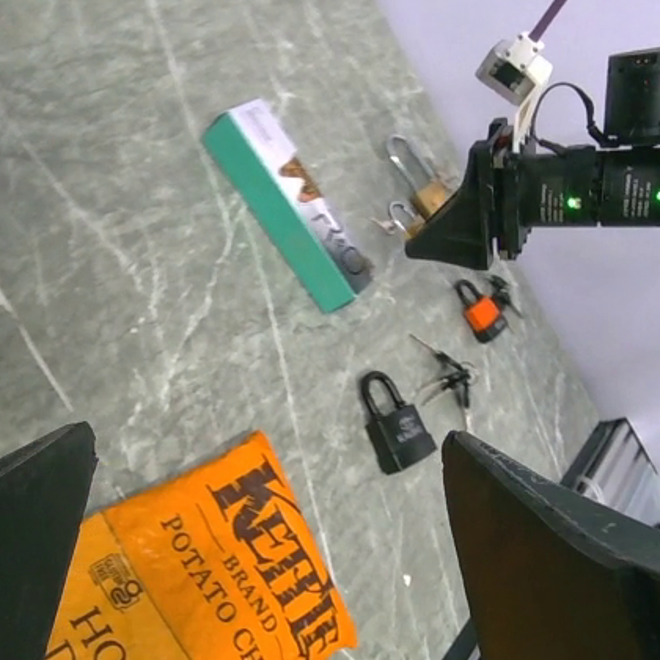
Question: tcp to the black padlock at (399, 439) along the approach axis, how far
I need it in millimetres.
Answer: 208 millimetres

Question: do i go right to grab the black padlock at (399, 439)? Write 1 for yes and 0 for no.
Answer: 1

